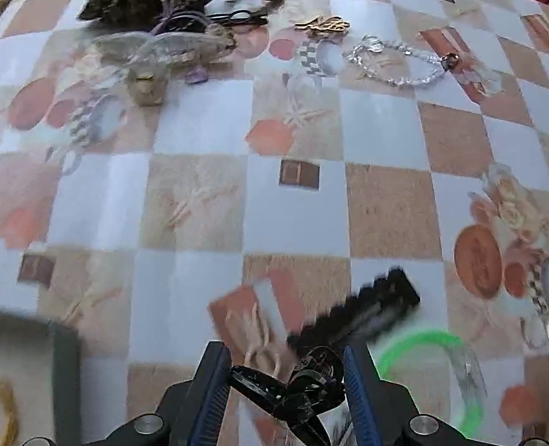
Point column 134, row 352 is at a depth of 19.5 centimetres.
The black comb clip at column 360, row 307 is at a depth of 21.0 centimetres.
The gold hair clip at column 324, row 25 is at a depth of 29.7 centimetres.
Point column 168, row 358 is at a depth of 19.6 centimetres.
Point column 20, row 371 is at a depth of 17.7 centimetres.
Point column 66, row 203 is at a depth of 22.1 centimetres.
